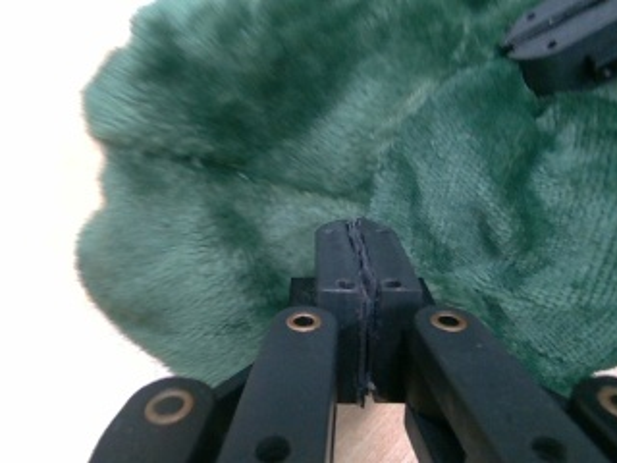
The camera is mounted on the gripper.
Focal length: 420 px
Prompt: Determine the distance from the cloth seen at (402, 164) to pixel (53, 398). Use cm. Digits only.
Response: 12.2

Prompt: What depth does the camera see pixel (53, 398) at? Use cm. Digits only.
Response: 11.7

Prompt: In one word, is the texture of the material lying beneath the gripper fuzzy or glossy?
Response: Fuzzy

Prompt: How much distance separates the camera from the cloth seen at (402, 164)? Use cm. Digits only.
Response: 12.9

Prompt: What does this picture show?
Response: A black robotic gripper with its fingers closed is held over a crumpled, fuzzy green cloth on a pale surface, with another dark device at the top right.

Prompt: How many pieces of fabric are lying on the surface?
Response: There is one piece of fabric.

